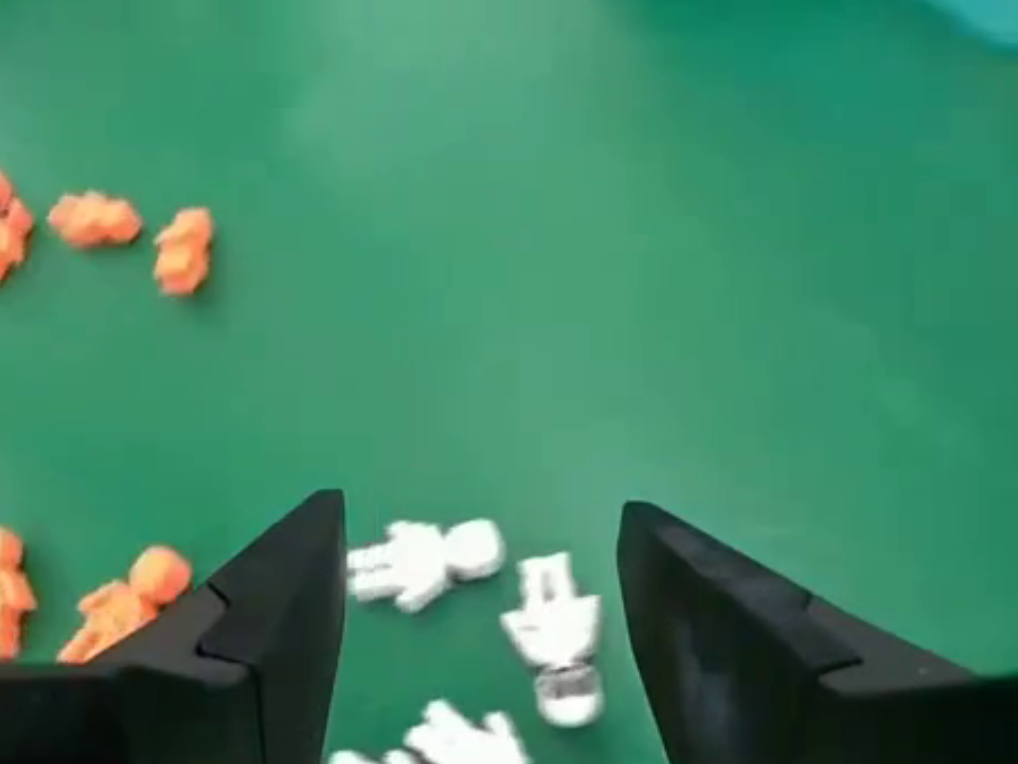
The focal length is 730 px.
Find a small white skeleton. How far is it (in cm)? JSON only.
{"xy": [552, 627], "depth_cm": 15.1}
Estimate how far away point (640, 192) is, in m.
0.22
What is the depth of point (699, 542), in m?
0.09
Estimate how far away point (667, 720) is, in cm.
8.8
